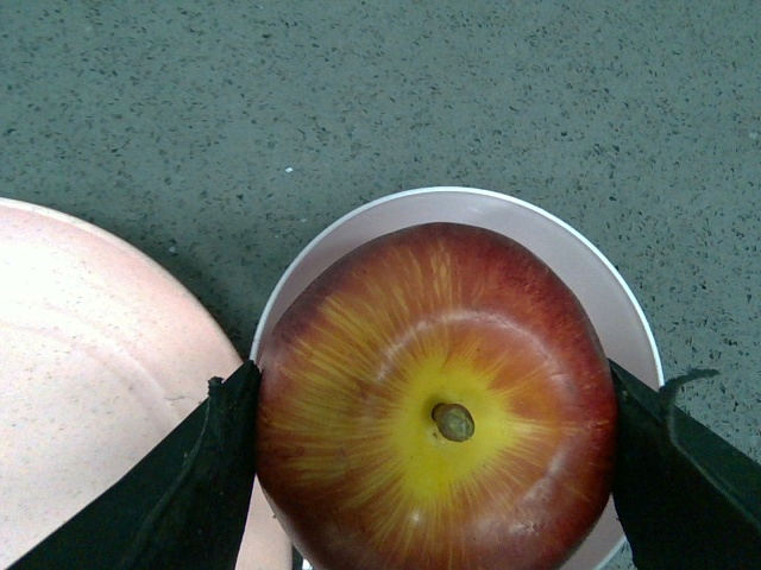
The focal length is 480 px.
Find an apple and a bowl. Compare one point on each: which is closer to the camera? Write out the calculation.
Apple: pixel (436, 418), depth: about 8.0 cm
Bowl: pixel (609, 302), depth: about 14.5 cm
Compare the depths: 8.0 < 14.5
Closer: apple
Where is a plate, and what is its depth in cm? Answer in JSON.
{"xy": [112, 350], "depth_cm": 16.0}
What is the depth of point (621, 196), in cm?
20.9
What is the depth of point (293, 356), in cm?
8.6
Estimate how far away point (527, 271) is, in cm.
8.8
